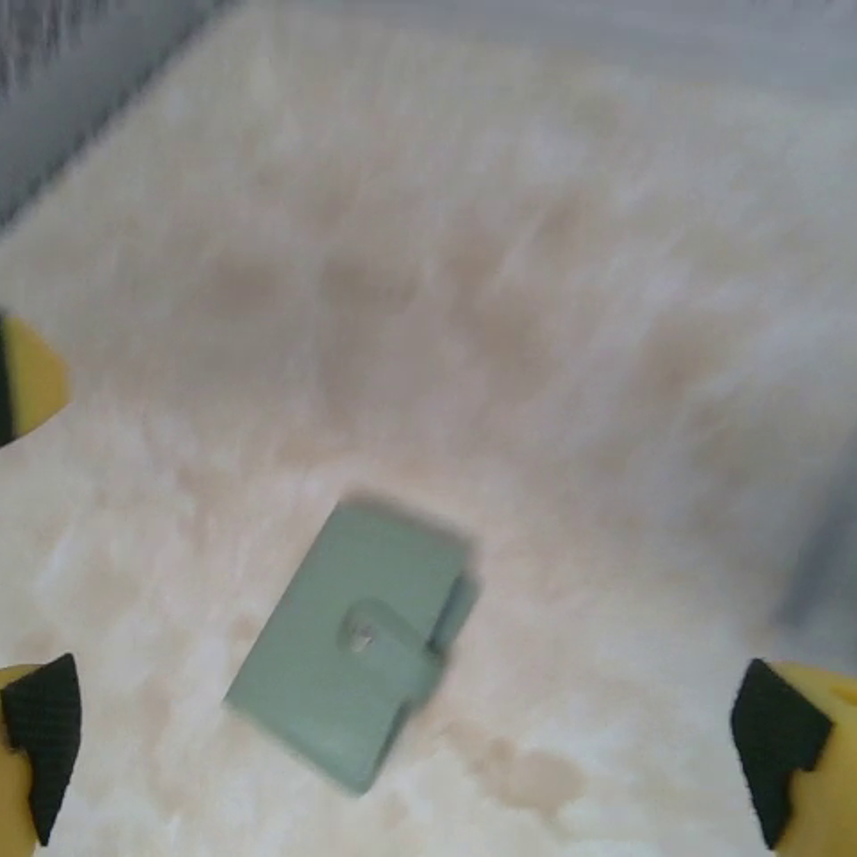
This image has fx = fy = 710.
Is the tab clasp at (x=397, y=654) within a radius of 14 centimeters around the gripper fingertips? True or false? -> false
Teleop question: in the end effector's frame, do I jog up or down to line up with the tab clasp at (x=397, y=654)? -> down
